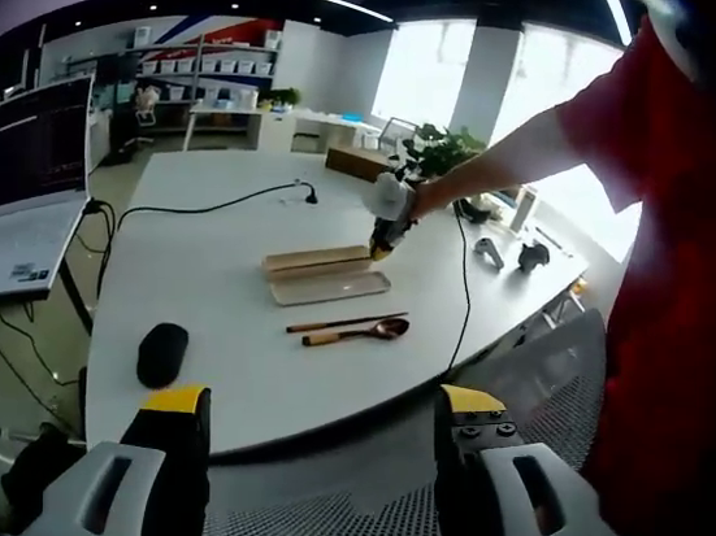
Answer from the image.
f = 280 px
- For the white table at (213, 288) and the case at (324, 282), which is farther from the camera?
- The case.
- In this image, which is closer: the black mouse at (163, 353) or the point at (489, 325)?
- The black mouse at (163, 353).
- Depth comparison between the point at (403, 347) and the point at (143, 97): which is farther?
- The point at (143, 97).
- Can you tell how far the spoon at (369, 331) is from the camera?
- Around 43.8 centimeters.
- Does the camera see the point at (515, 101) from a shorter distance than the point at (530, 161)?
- No.
